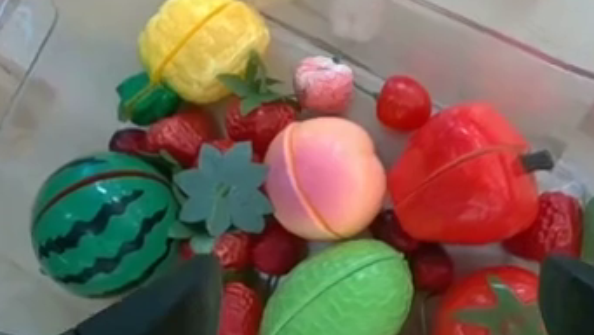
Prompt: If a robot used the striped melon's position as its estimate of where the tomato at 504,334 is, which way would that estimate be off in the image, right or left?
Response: left

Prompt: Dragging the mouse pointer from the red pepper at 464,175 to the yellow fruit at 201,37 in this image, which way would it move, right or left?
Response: left

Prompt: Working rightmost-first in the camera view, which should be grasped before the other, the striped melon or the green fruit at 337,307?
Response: the green fruit

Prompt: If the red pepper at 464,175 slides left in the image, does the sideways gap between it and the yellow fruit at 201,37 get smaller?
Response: yes

